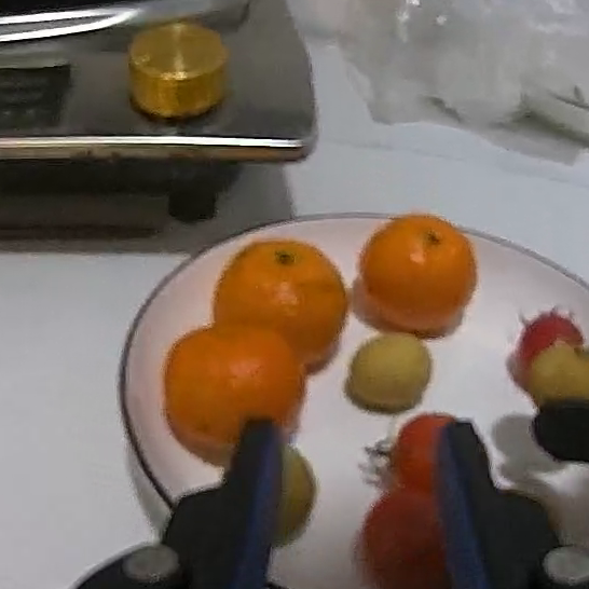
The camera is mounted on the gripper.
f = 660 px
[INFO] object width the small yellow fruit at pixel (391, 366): 2.5 cm
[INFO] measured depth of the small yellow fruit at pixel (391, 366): 20.0 cm
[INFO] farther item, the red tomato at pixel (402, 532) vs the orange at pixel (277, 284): The orange
